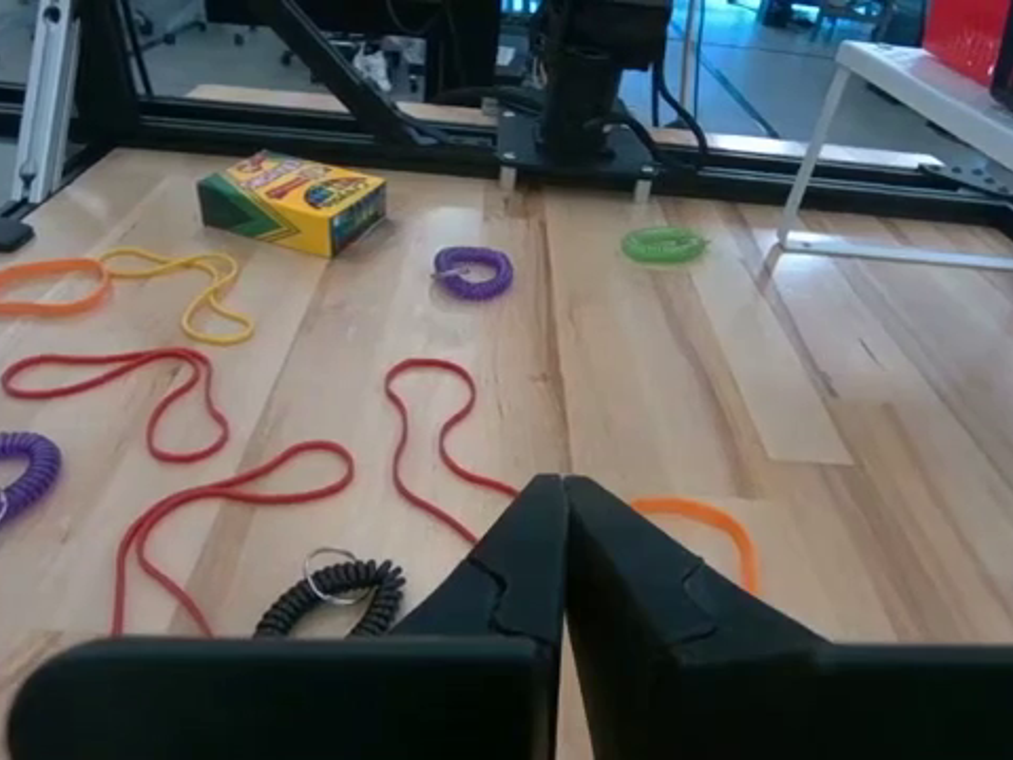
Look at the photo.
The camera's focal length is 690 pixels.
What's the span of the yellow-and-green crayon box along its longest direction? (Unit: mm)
112 mm
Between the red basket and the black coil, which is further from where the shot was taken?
The red basket
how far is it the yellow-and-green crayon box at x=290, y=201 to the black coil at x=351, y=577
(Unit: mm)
269 mm
